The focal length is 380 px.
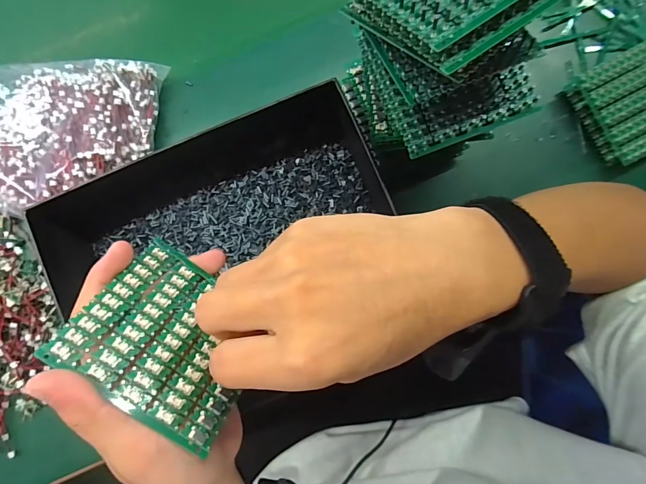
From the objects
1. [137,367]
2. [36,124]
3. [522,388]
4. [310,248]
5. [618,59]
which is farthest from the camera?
[522,388]

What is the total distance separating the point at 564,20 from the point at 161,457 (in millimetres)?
461

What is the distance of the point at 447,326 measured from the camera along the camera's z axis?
0.16 m

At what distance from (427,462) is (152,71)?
0.49 meters

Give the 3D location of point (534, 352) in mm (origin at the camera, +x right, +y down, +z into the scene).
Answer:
(378, 199, 675)

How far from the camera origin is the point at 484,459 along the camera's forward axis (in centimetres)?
37.3

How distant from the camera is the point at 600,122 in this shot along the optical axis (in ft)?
1.09

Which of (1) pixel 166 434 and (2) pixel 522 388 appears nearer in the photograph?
(1) pixel 166 434

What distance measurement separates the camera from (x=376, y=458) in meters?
0.43

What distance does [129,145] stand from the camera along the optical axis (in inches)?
12.72

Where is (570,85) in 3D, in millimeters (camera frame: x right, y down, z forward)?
(224, -141, 342)

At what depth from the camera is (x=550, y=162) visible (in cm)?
35.8

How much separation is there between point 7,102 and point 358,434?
45.8 cm

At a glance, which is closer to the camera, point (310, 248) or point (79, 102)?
point (310, 248)

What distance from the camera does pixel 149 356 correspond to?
186mm

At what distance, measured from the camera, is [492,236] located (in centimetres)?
17.1

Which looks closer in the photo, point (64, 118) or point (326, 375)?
point (326, 375)

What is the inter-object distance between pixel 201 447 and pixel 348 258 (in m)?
0.12

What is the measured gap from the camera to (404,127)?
0.779 feet

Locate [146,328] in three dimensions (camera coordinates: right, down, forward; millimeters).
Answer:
(-89, 44, 191)

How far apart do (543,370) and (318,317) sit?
0.68m

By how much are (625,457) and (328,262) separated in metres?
0.23

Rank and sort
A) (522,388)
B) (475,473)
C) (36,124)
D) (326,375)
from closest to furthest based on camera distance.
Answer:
1. (326,375)
2. (36,124)
3. (475,473)
4. (522,388)
